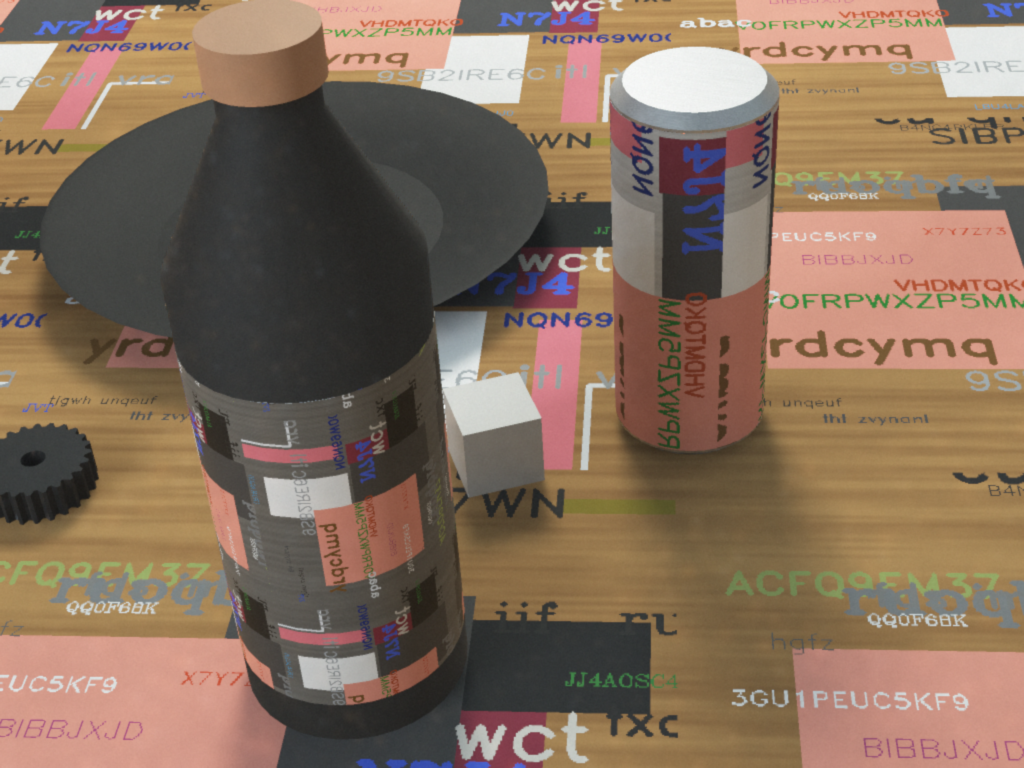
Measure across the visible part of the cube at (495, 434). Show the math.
Physical size ≈ 3.8 cm
Edges: (483, 380), (507, 488)
Size in the image = √((507 − 483)² + (488 − 380)²) = 111 px
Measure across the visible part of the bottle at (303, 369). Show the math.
Physical size ≈ 6.6 cm
Edges: (185, 395), (437, 341)
Size in the image = √((437 − 185)² + (395 − 341)²) = 258 px
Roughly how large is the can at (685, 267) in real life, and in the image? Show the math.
Physical size ≈ 13.9 cm
Edges: (676, 452), (696, 47)
Size in the image = √((696 − 676)² + (452 − 47)²) = 405 px
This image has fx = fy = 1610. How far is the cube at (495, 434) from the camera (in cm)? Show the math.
Distance from the camera = focal length × physical size / size in the image = 1610 × 3.8 / 111 = 55.1 cm
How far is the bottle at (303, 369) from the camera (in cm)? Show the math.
Distance from the camera = focal length × physical size / size in the image = 1610 × 6.6 / 258 = 41.2 cm
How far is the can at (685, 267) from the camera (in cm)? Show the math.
Distance from the camera = focal length × physical size / size in the image = 1610 × 13.9 / 405 = 55.3 cm
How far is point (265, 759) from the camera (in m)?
0.466
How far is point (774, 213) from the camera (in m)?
0.690
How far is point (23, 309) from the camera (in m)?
0.662
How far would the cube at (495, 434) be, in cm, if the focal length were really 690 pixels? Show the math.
Distance from the camera = focal length × physical size / size in the image = 690 × 3.8 / 111 = 23.6 cm
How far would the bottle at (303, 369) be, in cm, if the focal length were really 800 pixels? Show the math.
Distance from the camera = focal length × physical size / size in the image = 800 × 6.6 / 258 = 20.5 cm
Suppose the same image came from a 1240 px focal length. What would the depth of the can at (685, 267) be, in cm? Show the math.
Distance from the camera = focal length × physical size / size in the image = 1240 × 13.9 / 405 = 42.6 cm
